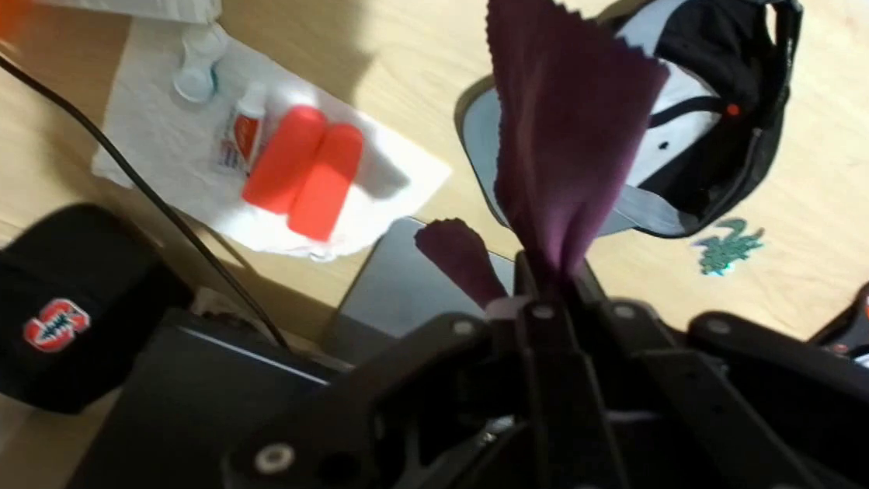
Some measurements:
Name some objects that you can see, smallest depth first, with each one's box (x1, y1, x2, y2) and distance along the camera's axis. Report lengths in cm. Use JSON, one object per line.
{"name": "small toothpaste tube", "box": [227, 82, 267, 172], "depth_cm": 45.8}
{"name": "white paper towel", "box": [104, 19, 450, 260], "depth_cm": 48.6}
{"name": "orange plastic object", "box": [242, 106, 328, 214], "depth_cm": 49.0}
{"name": "orange plastic object", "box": [287, 124, 364, 241], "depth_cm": 51.3}
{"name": "green dragon figure", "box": [693, 218, 765, 276], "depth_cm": 57.6}

